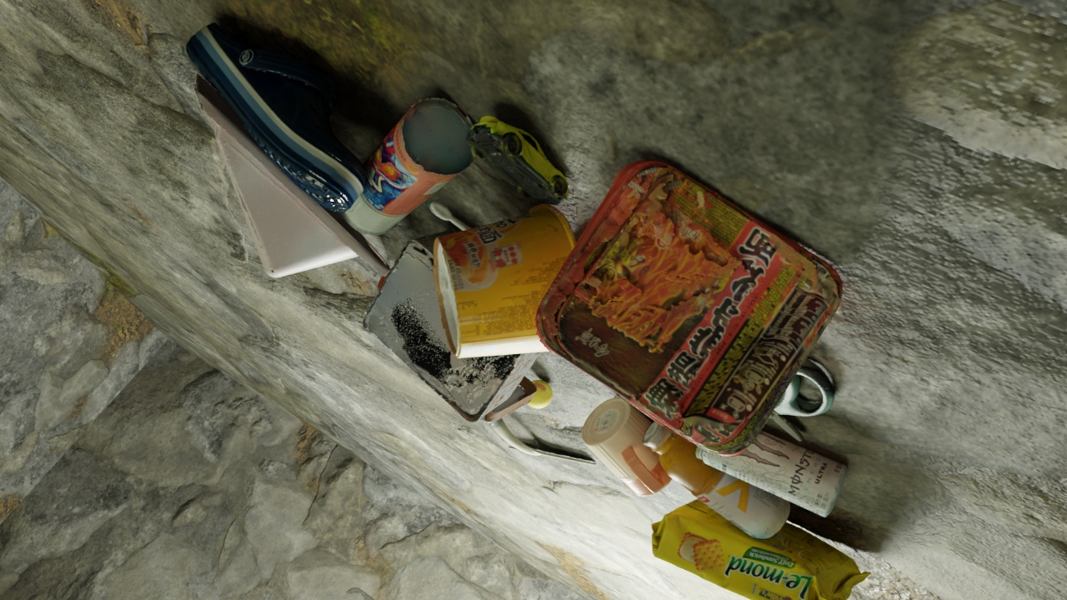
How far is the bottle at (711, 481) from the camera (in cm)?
91.8
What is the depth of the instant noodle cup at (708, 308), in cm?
57.8
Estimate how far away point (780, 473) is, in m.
0.784
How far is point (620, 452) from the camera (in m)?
0.921
